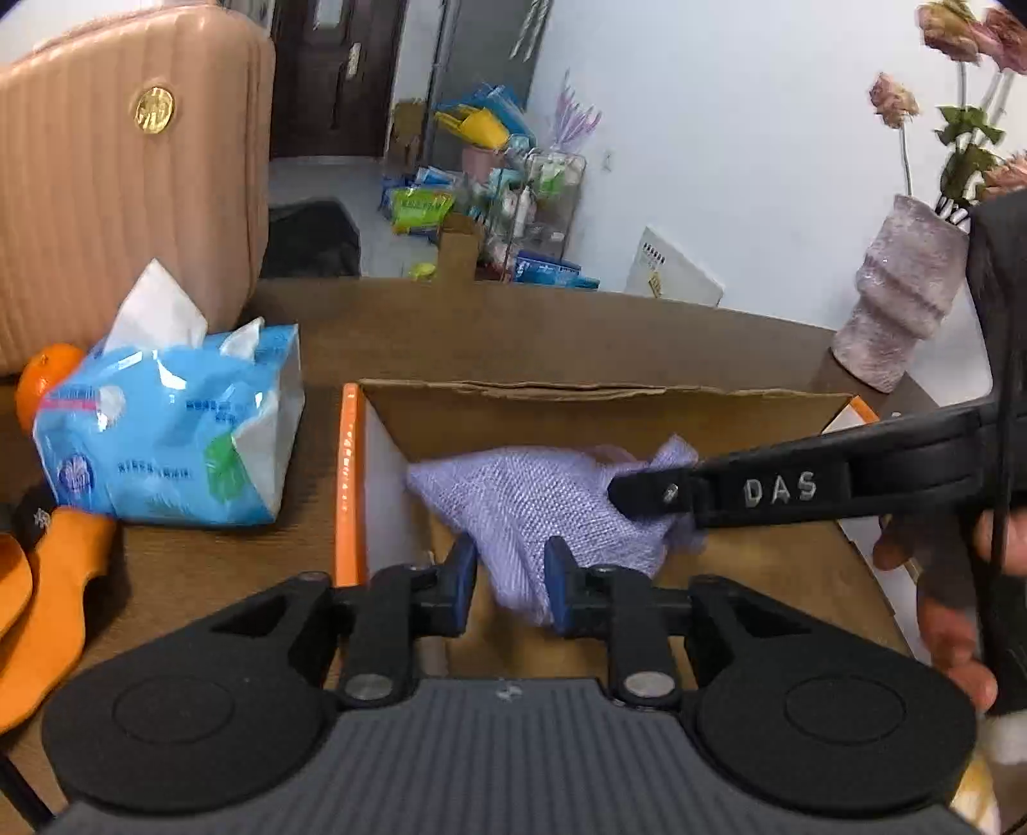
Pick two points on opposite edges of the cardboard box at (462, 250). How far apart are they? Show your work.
Physical size ~ 17.1 cm
Endpoints: (438, 247), (479, 253)
Size in pixels = sqrt((479 - 438)**2 + (253 - 247)**2) = 41 px
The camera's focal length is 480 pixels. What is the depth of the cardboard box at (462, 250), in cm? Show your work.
Distance from the camera = focal length * physical size / size in pixels = 480 * 17.1 / 41 = 200.2 cm
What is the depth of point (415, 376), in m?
0.312
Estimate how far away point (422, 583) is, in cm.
10.0
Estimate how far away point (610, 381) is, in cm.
35.0
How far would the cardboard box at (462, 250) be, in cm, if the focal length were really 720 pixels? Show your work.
Distance from the camera = focal length * physical size / size in pixels = 720 * 17.1 / 41 = 300.3 cm
